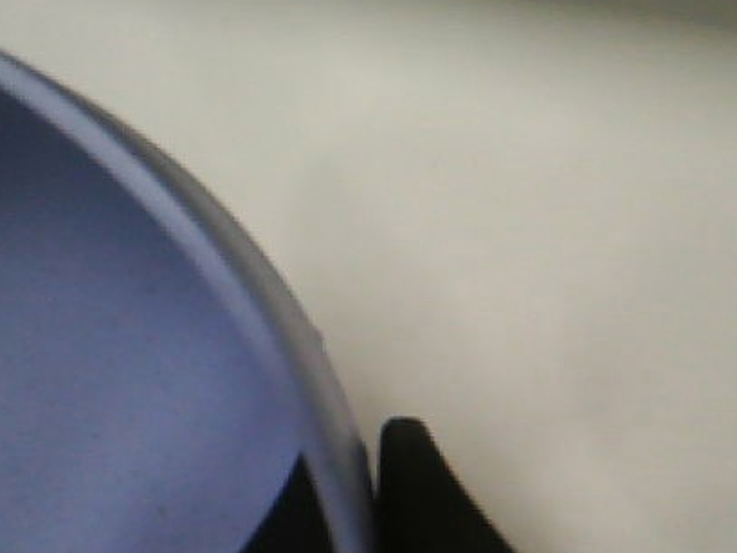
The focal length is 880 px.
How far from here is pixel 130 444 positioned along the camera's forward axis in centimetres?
14.7

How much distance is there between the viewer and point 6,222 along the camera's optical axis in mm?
140

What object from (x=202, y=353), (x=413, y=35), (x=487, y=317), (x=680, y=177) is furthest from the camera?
(x=487, y=317)

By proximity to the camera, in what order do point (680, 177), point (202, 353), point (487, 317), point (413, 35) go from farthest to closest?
1. point (487, 317)
2. point (413, 35)
3. point (680, 177)
4. point (202, 353)

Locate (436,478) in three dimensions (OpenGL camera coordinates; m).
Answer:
(0.007, -0.022, -0.097)

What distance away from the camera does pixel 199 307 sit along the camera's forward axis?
0.459ft

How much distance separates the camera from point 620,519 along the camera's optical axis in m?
0.38

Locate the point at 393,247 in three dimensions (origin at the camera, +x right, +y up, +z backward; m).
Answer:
(0.011, 0.012, -0.379)

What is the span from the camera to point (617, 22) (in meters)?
0.29

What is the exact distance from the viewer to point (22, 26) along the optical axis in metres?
0.43

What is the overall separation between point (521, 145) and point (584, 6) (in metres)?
0.06

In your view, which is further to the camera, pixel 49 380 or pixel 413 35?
pixel 413 35

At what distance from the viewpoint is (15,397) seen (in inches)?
5.88

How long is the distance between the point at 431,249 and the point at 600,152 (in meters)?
0.09

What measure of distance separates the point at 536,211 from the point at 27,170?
0.765 feet

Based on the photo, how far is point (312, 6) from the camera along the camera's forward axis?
1.129 feet

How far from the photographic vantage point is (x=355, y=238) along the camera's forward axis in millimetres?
387

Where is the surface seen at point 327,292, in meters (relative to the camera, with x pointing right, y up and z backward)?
(-0.019, -0.008, -0.411)

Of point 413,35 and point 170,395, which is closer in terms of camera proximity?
point 170,395

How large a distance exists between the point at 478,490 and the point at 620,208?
0.17 meters

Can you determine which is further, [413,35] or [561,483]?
[561,483]

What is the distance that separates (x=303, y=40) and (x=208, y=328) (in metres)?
0.24

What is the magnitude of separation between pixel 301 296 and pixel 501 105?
0.14 m
